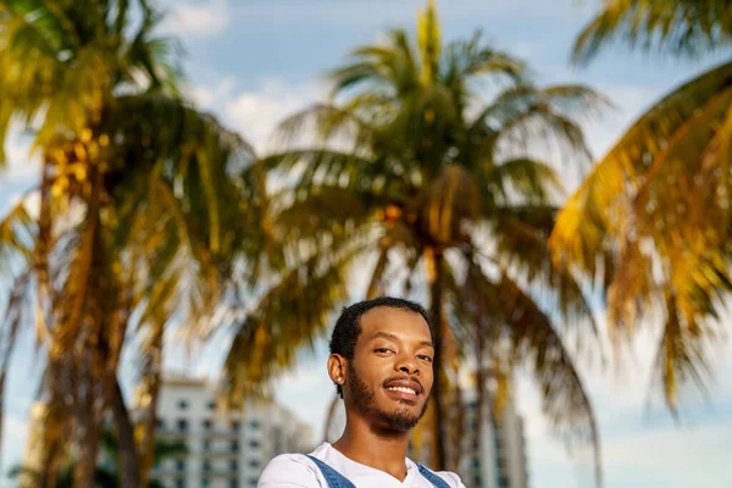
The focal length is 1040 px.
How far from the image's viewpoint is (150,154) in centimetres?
1163

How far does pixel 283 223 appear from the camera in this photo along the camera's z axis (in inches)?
477

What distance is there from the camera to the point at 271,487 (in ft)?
6.93

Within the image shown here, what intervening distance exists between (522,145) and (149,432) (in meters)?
5.55

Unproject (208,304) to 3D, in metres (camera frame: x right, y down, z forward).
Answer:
(-1.67, 0.64, 11.02)

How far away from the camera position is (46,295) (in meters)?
10.8

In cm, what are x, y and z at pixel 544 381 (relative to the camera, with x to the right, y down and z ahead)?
(221, 169, 1287)

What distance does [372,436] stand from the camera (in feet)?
7.60

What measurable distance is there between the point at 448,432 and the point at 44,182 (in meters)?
5.73

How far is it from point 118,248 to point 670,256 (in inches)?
248

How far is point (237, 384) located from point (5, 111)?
14.8 feet

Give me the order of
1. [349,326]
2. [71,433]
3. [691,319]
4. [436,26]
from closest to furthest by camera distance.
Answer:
1. [349,326]
2. [691,319]
3. [71,433]
4. [436,26]

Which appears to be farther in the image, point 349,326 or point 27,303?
point 27,303

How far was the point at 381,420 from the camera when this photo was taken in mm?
2301

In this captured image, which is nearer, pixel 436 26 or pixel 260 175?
pixel 260 175

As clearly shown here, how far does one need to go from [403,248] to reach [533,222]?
184 centimetres

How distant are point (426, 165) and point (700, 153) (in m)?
4.87

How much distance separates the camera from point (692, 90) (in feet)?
32.1

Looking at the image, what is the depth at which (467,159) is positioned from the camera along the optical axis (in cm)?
1332

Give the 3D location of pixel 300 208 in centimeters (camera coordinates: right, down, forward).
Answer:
(-77, -42, 1227)

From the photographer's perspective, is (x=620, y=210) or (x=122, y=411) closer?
(x=620, y=210)

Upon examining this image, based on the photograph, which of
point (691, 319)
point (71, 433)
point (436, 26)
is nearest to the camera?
point (691, 319)

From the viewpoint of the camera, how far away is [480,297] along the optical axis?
40.1ft
